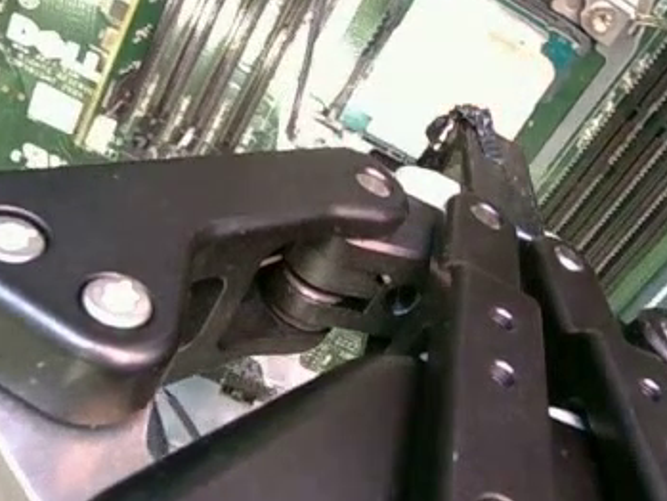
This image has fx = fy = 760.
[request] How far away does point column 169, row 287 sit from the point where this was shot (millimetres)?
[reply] 80 millimeters
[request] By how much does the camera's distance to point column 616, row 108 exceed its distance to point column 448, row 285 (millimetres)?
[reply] 107 millimeters
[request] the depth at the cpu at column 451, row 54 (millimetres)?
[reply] 196 millimeters
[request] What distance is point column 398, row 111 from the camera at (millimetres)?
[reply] 208 millimeters
